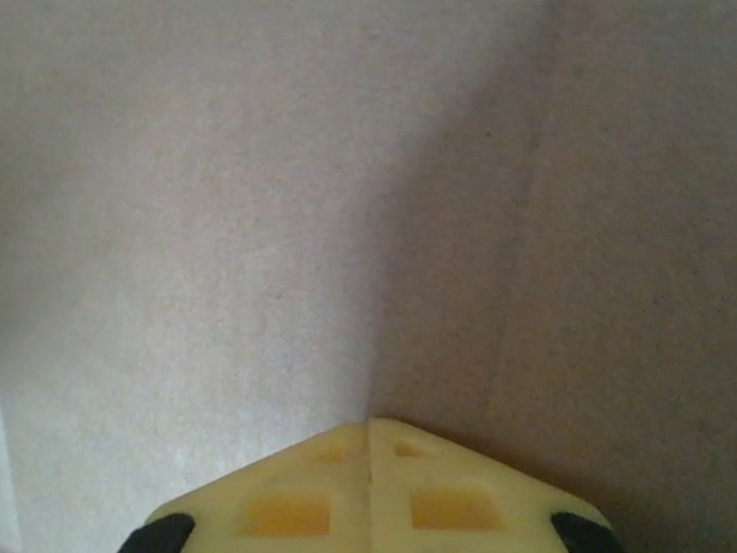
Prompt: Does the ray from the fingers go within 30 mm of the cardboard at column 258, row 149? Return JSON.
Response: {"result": false}

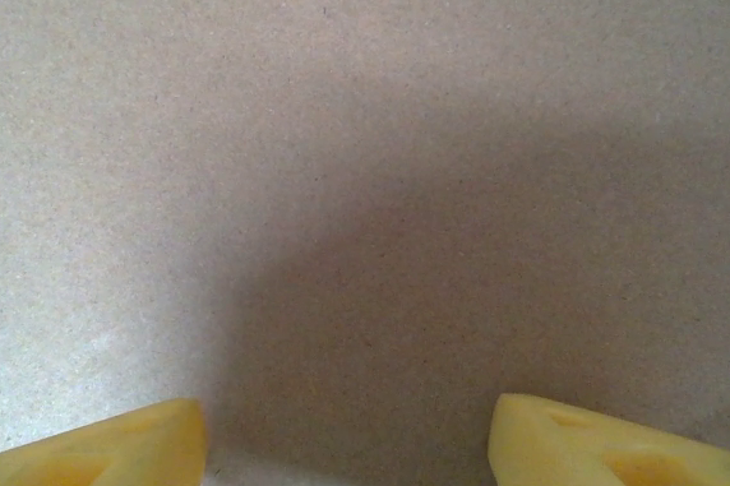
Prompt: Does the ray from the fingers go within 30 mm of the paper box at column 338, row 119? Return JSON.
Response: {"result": false}

